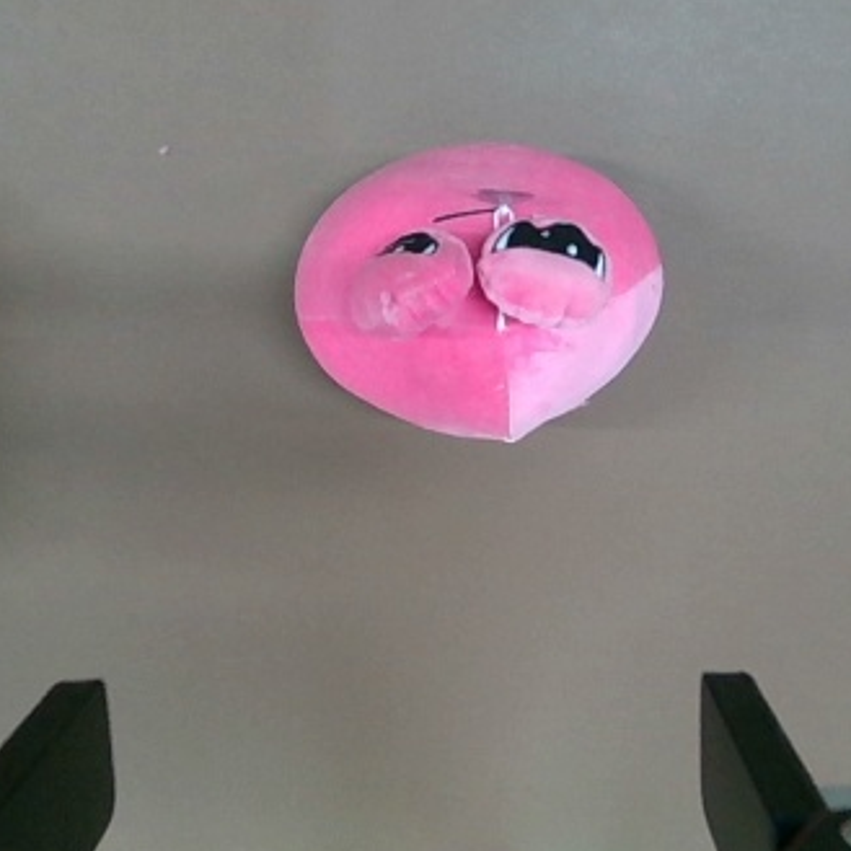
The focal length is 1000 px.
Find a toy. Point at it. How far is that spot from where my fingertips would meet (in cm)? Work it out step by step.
Where the fingertips would meet: pixel (408, 694), depth ≈ 16.4 cm
Toy: pixel (482, 280), depth ≈ 42.7 cm
Ahead = object depth − fingertip depth = 42.7 − 16.4 = 26.3 cm
Right of the fingertips ≈ 1.4 cm
Down from the fingertips ≈ -8.1 cm
Total distance = √(ahead² + right² + down²) = √(26.3² + 1.4² + (-8.1)²) = 27.6 cm
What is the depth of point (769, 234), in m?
0.587
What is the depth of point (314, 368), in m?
0.614
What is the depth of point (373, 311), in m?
0.413
